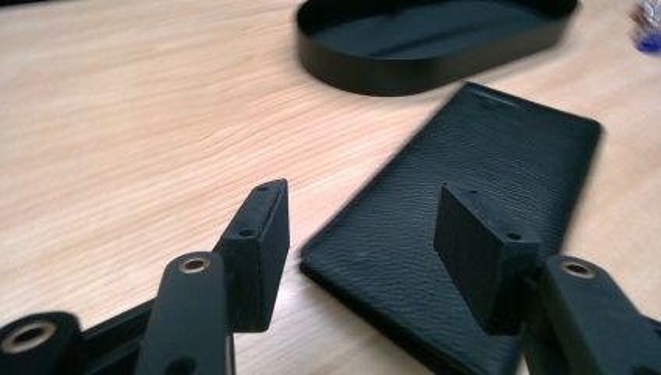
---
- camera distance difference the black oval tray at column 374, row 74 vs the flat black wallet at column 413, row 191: 63 millimeters
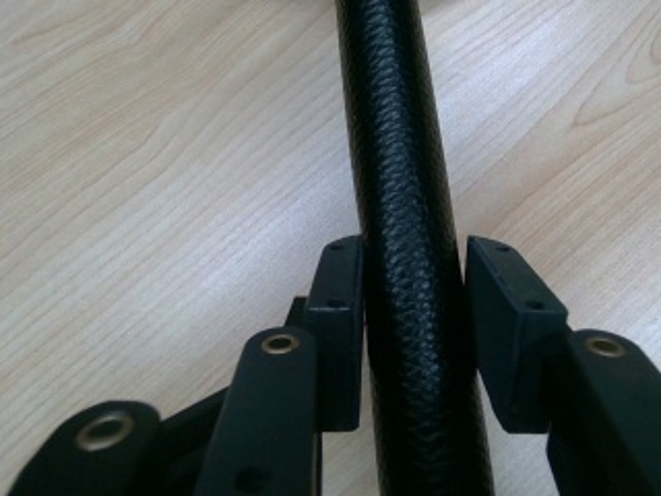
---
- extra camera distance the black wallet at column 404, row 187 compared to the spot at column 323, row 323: 24 millimeters
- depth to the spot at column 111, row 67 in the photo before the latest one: 282 millimeters
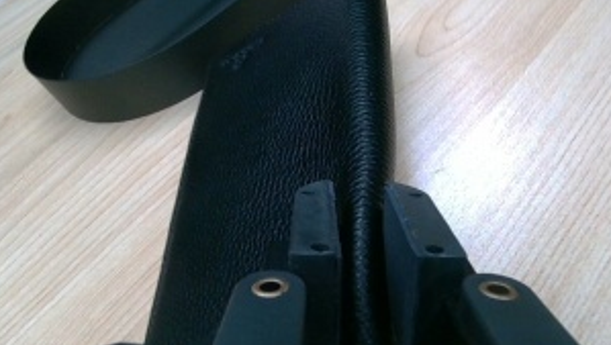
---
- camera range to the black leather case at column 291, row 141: 171 millimeters
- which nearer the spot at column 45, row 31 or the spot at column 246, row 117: the spot at column 246, row 117
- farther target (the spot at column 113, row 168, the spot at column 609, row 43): the spot at column 113, row 168
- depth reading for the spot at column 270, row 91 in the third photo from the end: 266 millimeters
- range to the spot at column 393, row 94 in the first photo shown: 263 millimeters
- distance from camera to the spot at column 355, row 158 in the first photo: 216 millimeters
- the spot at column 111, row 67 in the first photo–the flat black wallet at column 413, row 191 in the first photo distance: 269 millimeters
